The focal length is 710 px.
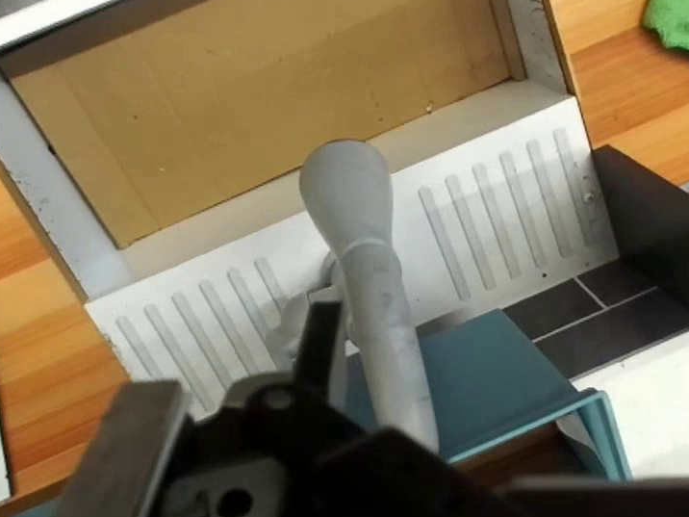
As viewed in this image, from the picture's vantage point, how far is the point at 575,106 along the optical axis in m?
0.424

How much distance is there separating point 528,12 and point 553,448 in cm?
27.1

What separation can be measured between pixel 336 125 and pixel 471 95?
104mm

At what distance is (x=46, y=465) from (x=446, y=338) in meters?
0.285

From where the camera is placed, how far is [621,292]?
0.429 metres

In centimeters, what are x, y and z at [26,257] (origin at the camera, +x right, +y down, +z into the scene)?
(-18.8, -0.1, 44.4)

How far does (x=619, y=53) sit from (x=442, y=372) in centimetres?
22.1

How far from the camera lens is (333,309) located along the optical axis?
0.146 meters

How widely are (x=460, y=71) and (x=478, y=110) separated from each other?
4.8 centimetres

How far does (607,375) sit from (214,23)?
13.30 inches

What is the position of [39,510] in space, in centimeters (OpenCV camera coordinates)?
(-17.7, 14.8, 43.8)

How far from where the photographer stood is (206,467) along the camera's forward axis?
11.3 centimetres

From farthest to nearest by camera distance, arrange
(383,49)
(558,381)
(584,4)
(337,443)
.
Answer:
1. (383,49)
2. (584,4)
3. (558,381)
4. (337,443)

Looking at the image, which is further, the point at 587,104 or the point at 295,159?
the point at 295,159

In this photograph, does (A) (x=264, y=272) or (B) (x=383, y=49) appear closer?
(A) (x=264, y=272)

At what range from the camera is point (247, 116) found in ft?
1.687

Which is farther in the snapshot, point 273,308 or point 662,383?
point 662,383

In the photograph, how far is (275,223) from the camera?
1.471 ft

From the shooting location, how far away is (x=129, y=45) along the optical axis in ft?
1.588

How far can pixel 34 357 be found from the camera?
1.529ft

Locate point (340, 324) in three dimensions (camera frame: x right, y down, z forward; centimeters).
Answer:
(-0.1, 1.3, 14.0)

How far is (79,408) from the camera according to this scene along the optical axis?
48.2cm

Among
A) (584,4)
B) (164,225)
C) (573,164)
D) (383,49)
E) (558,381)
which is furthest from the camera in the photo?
(164,225)
